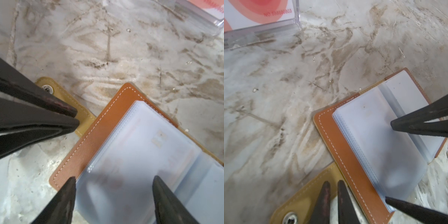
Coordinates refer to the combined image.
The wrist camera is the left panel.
<question>Do you need to move left to be aligned with the card located at (x=158, y=136)?
Options: Yes | No</question>
<answer>No</answer>
<question>How far ahead along the tool axis is the card located at (x=158, y=136) from the TCP?
Options: 1.9 cm | 3.7 cm</question>
<answer>1.9 cm</answer>
